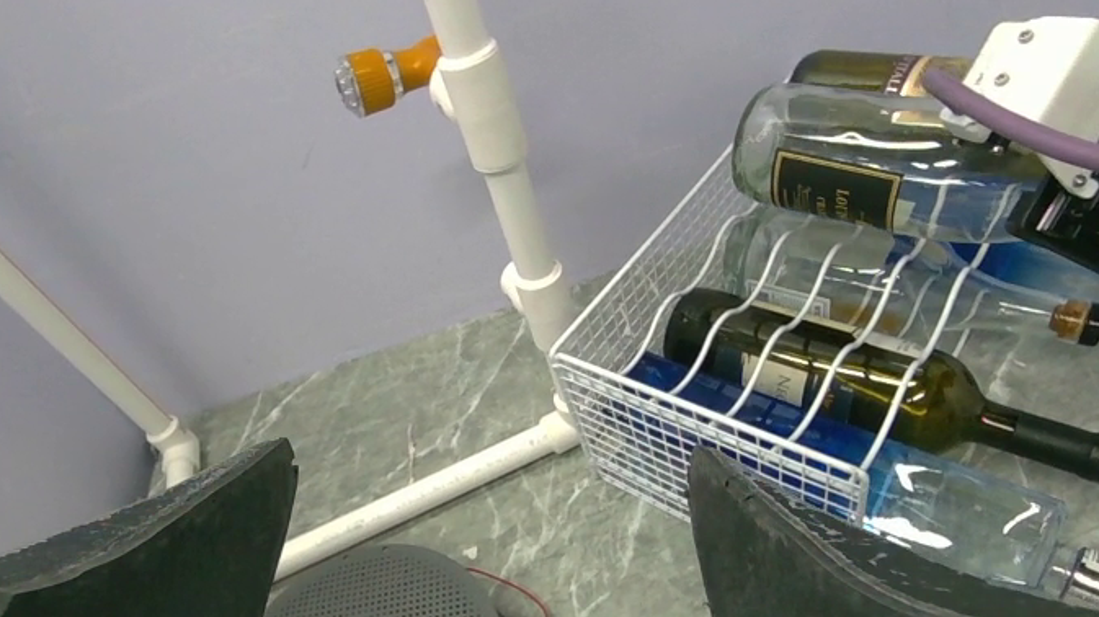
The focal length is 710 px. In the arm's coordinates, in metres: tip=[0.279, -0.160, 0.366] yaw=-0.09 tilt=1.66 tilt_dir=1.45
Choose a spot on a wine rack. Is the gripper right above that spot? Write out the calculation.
Wine rack: pixel (644, 428)
Where the gripper would land: below the image
Error right in the image: about 0.027 m
Error up in the image: about 0.203 m
Image right, in the arm's axes = (cos(yaw), sin(yaw)) = (cos(-0.09), sin(-0.09)) = (0.996, -0.090)
Image up, in the arm's axes = (-sin(yaw), cos(yaw)) = (0.090, 0.996)
Move = error right * image right + error up * image up = 0.027 * (0.996, -0.090) + 0.203 * (0.090, 0.996) = (0.045, 0.200) m
Goal = tip + move = (0.279, -0.160) + (0.045, 0.200) = (0.324, 0.040) m
Length of the move = sqrt(0.045^2 + 0.200^2) = 0.205 m
Lined up (within 0.02 m)? 0.205 >= 0.02, so no
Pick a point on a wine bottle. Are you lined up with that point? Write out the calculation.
Wine bottle: pixel (946, 417)
Where the gripper would land: below the image
Error right in the image: about 0.215 m
Error up in the image: about 0.204 m
Image right, in the arm's axes = (cos(yaw), sin(yaw)) = (cos(-0.09), sin(-0.09)) = (0.996, -0.090)
Image up, in the arm's axes = (-sin(yaw), cos(yaw)) = (0.090, 0.996)
Move = error right * image right + error up * image up = 0.215 * (0.996, -0.090) + 0.204 * (0.090, 0.996) = (0.232, 0.184) m
Goal = tip + move = (0.279, -0.160) + (0.232, 0.184) = (0.511, 0.024) m
Length of the move = sqrt(0.232^2 + 0.184^2) = 0.296 m
Lined up (within 0.02 m)? 0.296 >= 0.02, so no
